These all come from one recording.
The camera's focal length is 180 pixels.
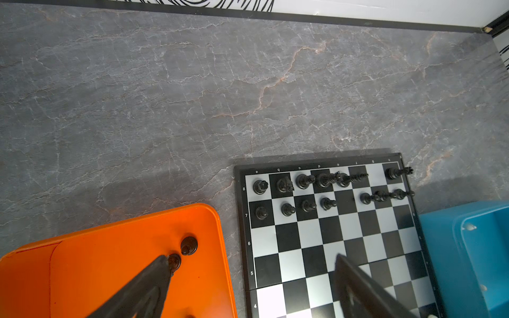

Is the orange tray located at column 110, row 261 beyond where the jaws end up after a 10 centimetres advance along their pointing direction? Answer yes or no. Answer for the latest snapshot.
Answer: No
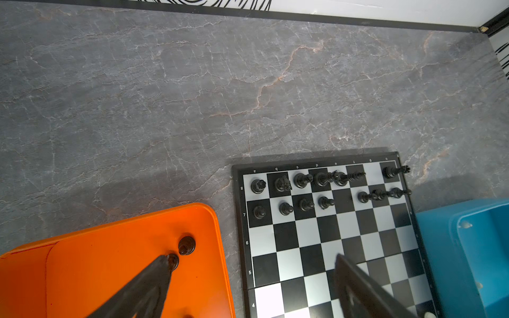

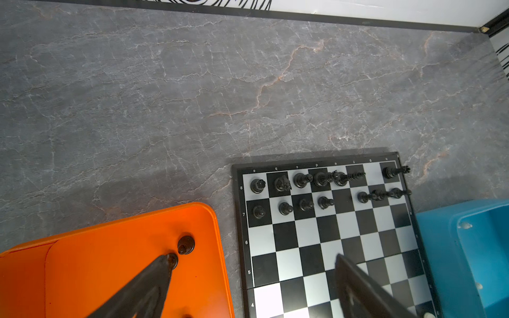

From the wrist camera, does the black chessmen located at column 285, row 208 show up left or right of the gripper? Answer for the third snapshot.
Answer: Right
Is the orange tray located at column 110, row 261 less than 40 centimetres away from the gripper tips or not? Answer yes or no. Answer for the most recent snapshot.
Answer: Yes
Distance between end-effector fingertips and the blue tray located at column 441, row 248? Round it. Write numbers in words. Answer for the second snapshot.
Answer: Thirty-two centimetres
